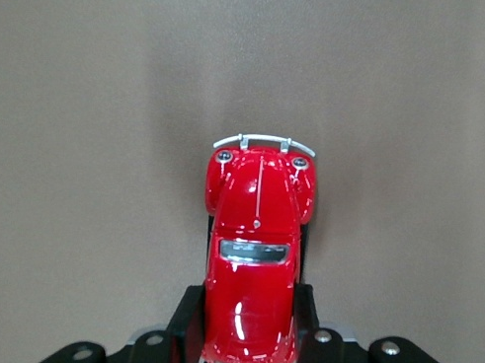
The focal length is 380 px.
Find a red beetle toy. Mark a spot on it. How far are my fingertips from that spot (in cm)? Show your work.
Where the fingertips would meet: pixel (249, 306), depth: about 16.4 cm
Red beetle toy: pixel (261, 184), depth: about 13.9 cm
Ahead = object depth - fingertip depth = 13.9 - 16.4 = -2.5 cm
Right of the fingertips: about 0.6 cm
Down from the fingertips: about -5.4 cm
Straight-line distance = sqrt(ahead^2 + right^2 + down^2) = sqrt((-2.5)^2 + 0.6^2 + (-5.4)^2) = 6.0 cm
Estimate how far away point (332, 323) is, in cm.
17.4
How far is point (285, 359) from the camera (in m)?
0.142
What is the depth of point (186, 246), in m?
0.174
